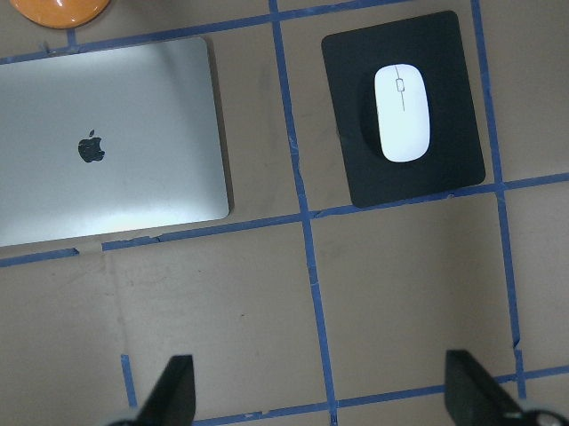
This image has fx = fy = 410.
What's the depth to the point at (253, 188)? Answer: roughly 19.7 inches
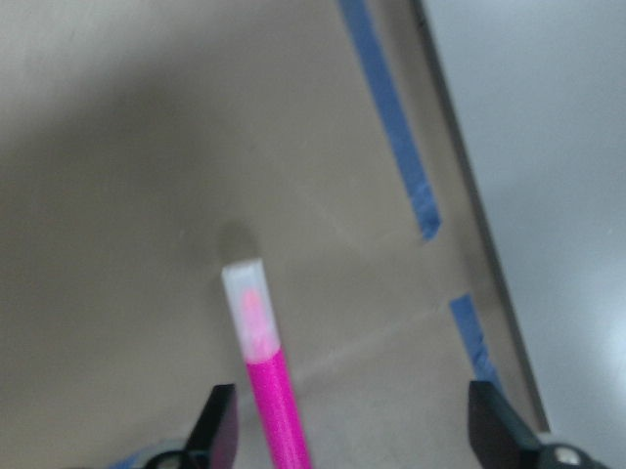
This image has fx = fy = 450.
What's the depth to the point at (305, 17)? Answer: roughly 6.7 inches
